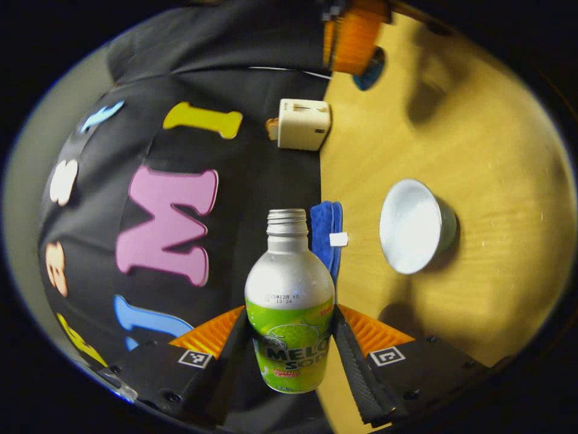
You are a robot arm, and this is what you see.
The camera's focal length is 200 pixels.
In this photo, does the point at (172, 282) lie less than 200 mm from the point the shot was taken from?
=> no
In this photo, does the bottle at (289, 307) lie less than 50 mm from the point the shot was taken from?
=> no
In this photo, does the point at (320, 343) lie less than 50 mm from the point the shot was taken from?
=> no
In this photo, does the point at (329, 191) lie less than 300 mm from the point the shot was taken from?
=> no
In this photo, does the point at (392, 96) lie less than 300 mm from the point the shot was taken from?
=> yes
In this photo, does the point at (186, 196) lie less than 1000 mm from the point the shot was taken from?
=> yes
